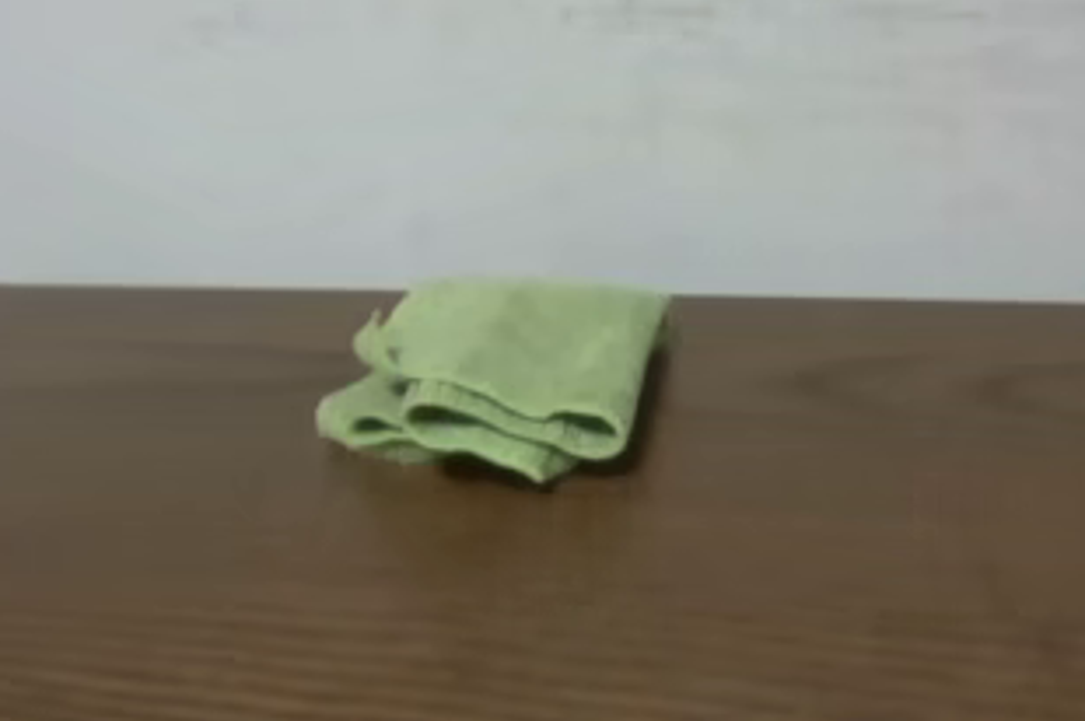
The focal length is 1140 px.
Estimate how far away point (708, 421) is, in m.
0.51
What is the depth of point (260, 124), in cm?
65.6
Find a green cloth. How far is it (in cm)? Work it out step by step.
Position in the image: (509, 362)
Opposite edges: (356, 352), (637, 393)
Size in the image = √((637 − 356)² + (393 − 352)²) = 284 px
True size ≈ 12.6 cm
Depth = focal length × true size / size in the image = 1140 × 12.6 / 284 = 50.6 cm
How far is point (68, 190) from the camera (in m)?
0.70
